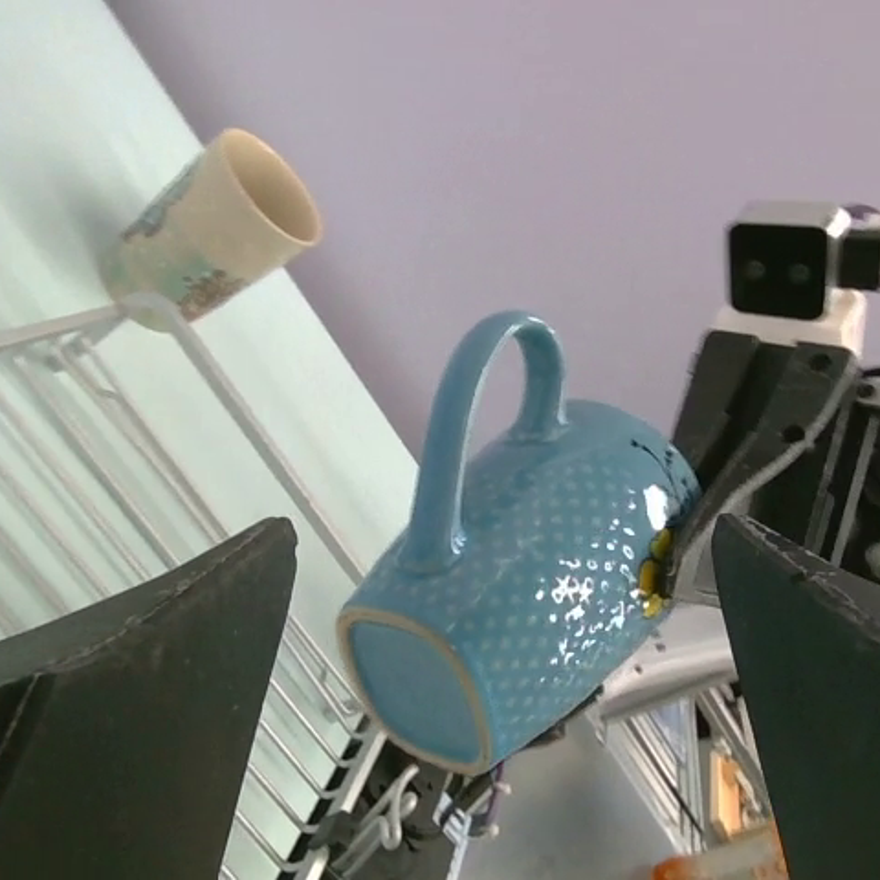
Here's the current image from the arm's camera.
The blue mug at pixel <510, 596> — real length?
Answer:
11.8cm
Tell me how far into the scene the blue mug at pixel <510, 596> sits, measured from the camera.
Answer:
17.8cm
